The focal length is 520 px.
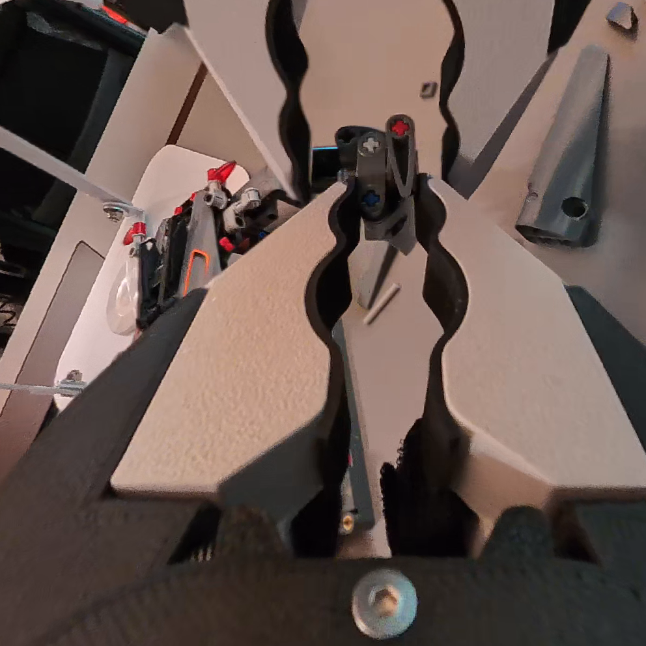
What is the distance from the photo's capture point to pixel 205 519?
0.068 m

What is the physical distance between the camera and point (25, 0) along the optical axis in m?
0.980

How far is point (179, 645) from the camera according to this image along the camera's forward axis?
0.176 ft

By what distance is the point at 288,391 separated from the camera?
0.079 meters

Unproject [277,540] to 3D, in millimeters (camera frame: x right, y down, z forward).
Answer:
(-4, 23, 64)

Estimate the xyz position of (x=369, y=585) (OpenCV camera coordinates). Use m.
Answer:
(0.005, 0.025, 0.056)

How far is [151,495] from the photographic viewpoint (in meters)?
0.070

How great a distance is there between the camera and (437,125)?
0.789 feet

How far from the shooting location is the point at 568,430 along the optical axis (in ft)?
0.226

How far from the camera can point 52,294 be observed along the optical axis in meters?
0.546

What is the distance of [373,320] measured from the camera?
0.248 meters
